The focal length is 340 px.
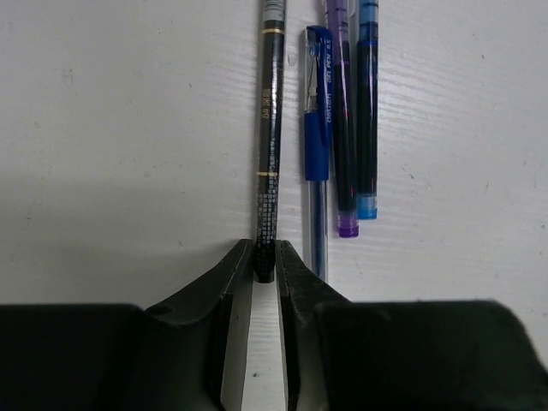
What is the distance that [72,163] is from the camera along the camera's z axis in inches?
5.19

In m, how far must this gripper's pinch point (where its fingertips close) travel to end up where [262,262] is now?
0.007

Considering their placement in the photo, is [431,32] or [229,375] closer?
[229,375]

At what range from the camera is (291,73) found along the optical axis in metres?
0.144

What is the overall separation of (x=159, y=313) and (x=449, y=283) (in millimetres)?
157

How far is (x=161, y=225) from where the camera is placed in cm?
14.2

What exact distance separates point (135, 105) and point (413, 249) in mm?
144

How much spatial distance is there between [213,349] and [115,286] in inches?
3.76

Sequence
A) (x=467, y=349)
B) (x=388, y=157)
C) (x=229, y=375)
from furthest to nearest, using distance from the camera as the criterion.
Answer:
(x=388, y=157)
(x=229, y=375)
(x=467, y=349)

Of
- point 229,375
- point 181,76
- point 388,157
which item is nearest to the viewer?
point 229,375

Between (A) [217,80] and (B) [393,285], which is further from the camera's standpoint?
(B) [393,285]

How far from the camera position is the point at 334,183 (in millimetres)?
155

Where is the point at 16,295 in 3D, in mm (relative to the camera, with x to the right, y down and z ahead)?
(-105, 35, 135)

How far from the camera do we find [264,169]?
143 millimetres

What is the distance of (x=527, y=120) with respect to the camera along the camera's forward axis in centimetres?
17.0

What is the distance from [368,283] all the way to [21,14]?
0.181 m

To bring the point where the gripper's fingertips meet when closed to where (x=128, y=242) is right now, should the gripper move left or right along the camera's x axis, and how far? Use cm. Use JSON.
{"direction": "left", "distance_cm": 5.6}

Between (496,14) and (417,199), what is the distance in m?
0.095

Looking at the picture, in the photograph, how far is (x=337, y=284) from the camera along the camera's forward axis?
0.532 feet

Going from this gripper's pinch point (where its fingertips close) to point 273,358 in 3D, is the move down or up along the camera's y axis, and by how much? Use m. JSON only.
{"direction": "down", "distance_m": 0.055}

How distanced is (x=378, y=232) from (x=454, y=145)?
0.189 ft

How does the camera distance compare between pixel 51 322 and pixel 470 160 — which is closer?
pixel 51 322

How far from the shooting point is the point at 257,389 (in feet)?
0.532

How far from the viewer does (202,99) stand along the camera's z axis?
138 mm

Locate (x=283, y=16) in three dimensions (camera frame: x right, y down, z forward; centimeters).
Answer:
(0.3, -7.9, 13.6)

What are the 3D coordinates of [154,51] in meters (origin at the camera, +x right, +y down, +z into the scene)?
(-0.048, -0.063, 0.132)

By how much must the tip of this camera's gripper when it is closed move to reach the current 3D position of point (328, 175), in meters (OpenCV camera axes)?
(0.029, -0.032, 0.000)
